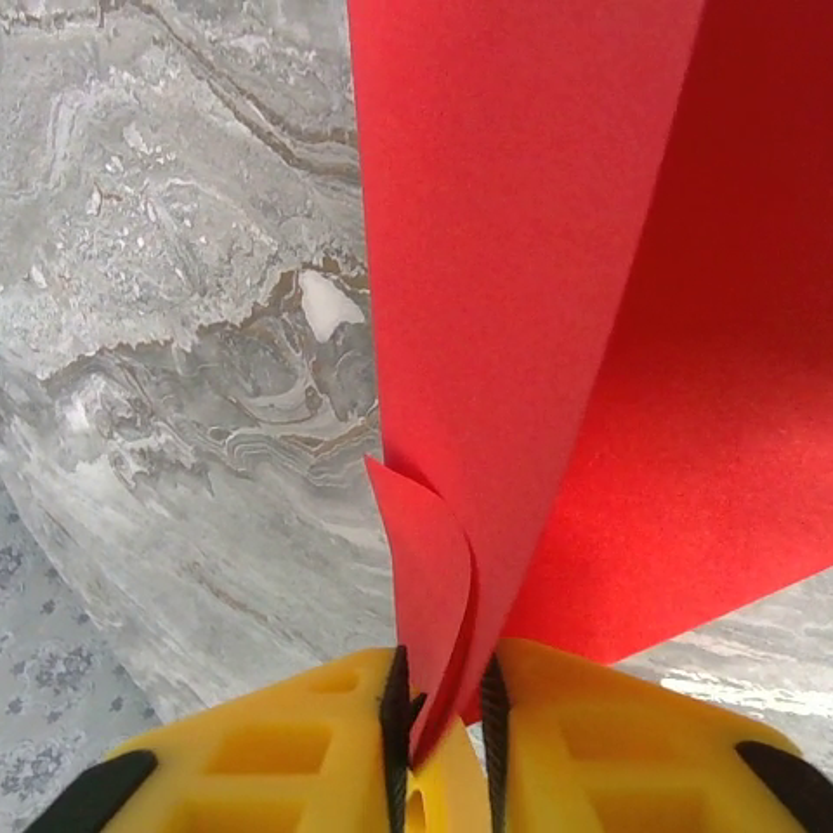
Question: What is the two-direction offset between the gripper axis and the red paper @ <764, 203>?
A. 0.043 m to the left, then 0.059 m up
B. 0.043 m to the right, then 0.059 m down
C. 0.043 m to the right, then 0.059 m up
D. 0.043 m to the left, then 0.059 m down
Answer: C

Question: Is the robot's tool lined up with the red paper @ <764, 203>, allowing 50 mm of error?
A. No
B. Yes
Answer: A

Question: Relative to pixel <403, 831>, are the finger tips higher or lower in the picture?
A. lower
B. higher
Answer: B

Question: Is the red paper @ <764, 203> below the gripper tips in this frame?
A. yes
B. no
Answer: B

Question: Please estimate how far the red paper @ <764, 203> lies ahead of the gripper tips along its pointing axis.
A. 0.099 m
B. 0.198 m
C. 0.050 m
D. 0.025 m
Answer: D

